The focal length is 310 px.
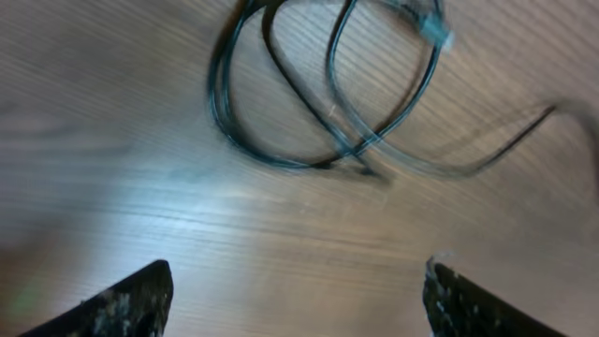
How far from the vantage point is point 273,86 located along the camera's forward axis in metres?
0.20

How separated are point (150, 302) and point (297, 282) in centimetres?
21.3

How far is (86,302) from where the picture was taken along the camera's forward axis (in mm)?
64

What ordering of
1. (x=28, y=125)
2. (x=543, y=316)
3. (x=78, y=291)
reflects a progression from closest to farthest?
(x=28, y=125)
(x=78, y=291)
(x=543, y=316)

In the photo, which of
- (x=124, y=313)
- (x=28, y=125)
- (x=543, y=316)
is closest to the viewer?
(x=124, y=313)

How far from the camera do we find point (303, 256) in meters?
0.27

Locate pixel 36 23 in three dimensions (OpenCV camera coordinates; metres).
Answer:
(-0.136, -0.075, 0.156)

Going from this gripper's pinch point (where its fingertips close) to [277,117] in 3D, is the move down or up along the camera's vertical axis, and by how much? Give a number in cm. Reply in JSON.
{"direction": "up", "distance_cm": 6.9}

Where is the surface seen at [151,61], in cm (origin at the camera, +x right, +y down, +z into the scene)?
(-8.6, -6.2, 17.4)

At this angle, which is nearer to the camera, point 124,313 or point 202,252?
point 124,313

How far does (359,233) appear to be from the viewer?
0.27m

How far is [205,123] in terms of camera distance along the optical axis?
0.20 m

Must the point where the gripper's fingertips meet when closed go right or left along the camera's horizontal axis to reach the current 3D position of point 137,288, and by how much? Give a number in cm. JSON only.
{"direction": "left", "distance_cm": 4.1}

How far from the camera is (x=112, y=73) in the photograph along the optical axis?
17.3cm

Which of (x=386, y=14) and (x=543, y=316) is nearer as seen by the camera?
(x=386, y=14)

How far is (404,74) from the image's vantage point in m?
0.21

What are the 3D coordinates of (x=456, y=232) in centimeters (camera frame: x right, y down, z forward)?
(15.2, 6.2, 29.5)

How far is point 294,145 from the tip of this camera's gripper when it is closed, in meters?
0.13

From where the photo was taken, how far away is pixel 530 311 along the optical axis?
0.40 m

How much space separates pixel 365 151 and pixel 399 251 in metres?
0.12

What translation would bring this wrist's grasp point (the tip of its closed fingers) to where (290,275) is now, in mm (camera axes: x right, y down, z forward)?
(-8, 63, 181)

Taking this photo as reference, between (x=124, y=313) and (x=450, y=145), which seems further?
(x=450, y=145)

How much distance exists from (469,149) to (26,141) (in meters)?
0.31

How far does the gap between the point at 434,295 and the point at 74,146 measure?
0.21 metres

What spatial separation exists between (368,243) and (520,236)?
17.7cm

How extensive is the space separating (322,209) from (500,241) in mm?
206

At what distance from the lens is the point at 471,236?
0.30m
